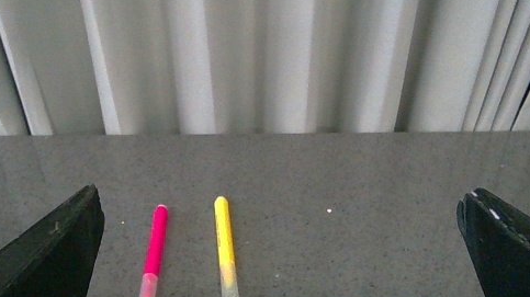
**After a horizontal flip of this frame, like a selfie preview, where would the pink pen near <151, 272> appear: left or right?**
Right

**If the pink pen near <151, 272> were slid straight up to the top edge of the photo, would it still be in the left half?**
Yes

